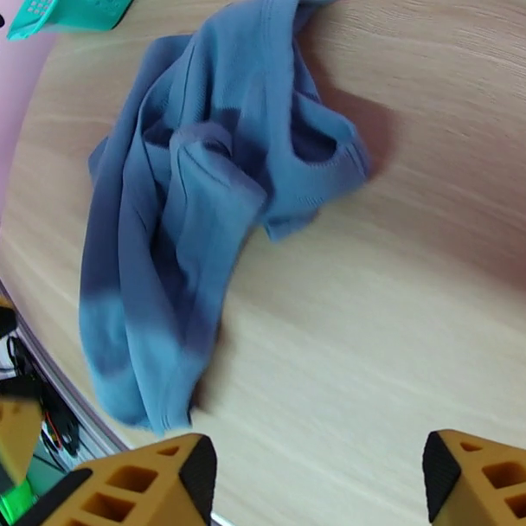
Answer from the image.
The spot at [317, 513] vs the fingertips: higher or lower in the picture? Lower.
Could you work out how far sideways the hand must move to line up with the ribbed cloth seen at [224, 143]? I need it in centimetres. Left 4.9 cm.
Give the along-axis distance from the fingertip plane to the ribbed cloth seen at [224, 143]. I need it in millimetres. 131 mm.
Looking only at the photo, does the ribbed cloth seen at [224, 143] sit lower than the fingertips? No.
